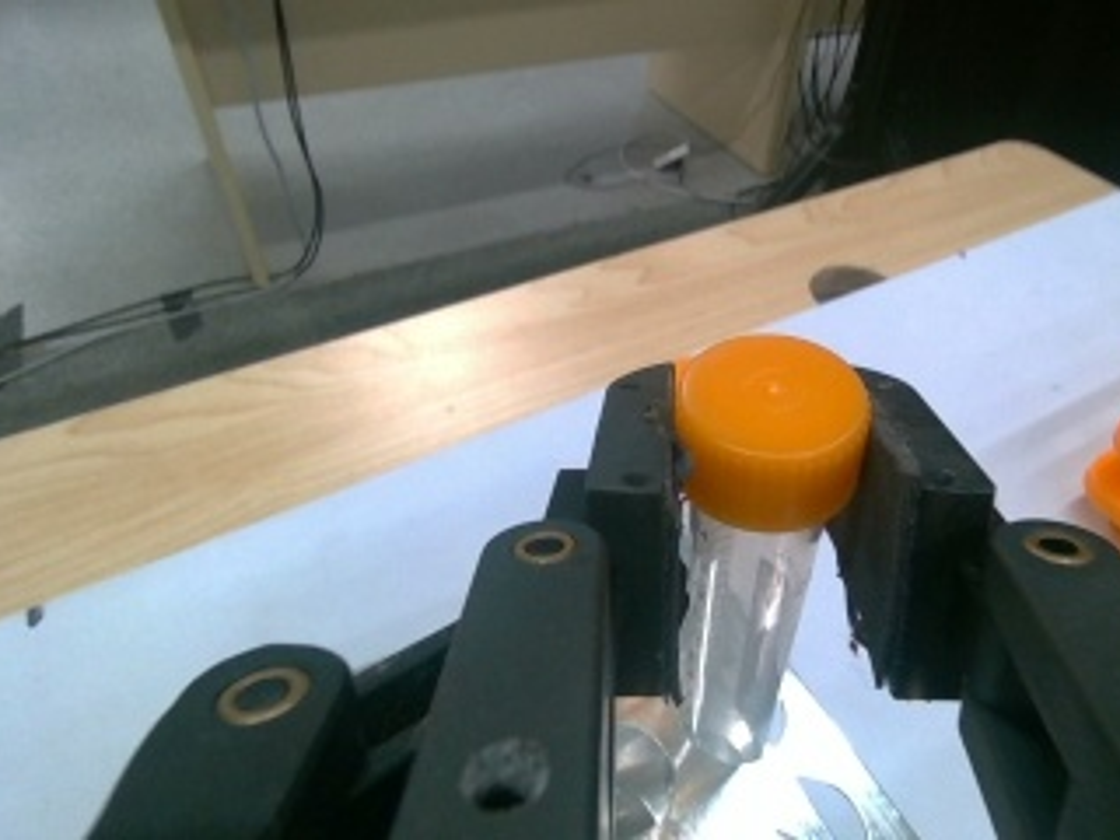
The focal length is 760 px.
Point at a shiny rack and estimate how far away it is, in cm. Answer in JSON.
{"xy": [722, 806], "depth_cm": 11.1}
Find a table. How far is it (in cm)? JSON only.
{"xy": [288, 421], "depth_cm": 29.8}
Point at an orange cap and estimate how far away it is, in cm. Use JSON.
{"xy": [768, 428], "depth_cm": 8.7}
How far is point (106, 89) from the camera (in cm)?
197.9
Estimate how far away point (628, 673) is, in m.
0.082
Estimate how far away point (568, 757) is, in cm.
5.0
